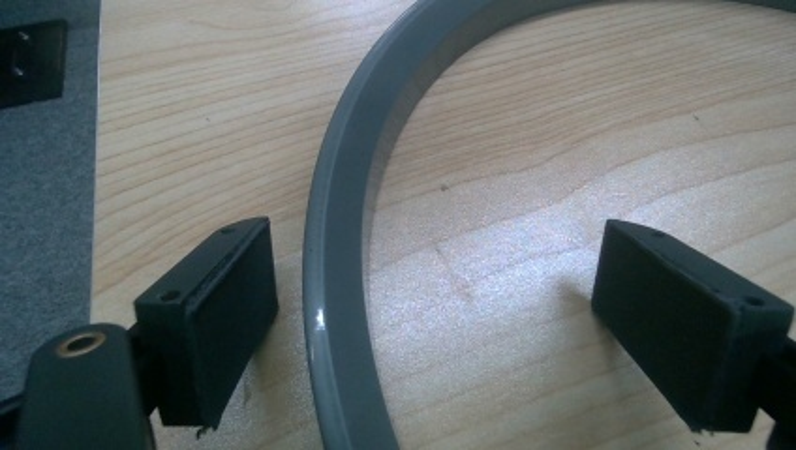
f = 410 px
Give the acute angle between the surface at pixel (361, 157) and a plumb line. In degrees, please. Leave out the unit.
54
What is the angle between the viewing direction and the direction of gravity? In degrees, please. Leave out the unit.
28
